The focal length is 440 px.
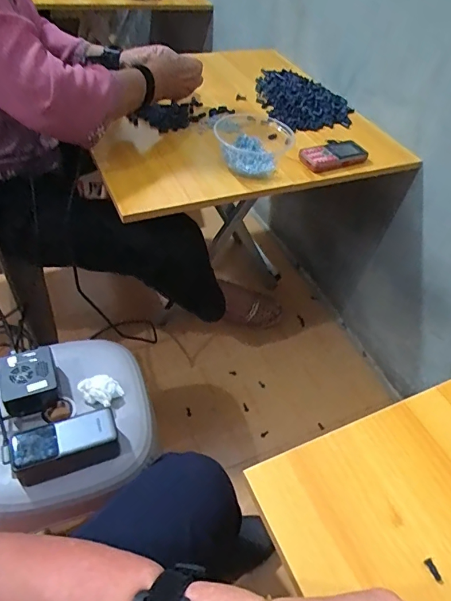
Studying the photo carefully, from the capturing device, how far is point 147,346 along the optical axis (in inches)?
40.68

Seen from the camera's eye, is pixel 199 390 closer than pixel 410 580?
No

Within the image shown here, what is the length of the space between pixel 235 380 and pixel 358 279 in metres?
0.411

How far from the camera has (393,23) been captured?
813mm

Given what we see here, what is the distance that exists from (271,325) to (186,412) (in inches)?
12.18

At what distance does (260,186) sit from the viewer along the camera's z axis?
2.248 feet

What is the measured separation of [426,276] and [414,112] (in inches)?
12.39

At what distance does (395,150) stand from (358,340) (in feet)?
1.652

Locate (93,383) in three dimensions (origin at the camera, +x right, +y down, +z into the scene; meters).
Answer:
(-0.188, 0.119, 0.623)

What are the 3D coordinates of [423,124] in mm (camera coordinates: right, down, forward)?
(362, -322, 798)

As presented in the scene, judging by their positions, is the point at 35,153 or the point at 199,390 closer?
the point at 35,153

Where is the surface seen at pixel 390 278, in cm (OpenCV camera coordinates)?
(37.6, -5.0, 99.2)

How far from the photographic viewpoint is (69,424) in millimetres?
557

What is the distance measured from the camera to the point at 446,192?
787 millimetres

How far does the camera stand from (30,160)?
76.1cm

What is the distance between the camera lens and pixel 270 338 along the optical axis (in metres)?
1.072

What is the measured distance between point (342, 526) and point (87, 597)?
0.221 m

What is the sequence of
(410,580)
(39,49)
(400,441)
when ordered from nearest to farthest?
1. (410,580)
2. (400,441)
3. (39,49)

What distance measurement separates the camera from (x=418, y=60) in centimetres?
77.1

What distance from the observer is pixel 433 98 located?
0.758 metres

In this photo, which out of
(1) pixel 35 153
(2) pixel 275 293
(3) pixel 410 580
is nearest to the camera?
(3) pixel 410 580

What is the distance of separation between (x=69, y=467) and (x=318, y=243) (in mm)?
877

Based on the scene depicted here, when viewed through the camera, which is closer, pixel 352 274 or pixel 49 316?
pixel 49 316
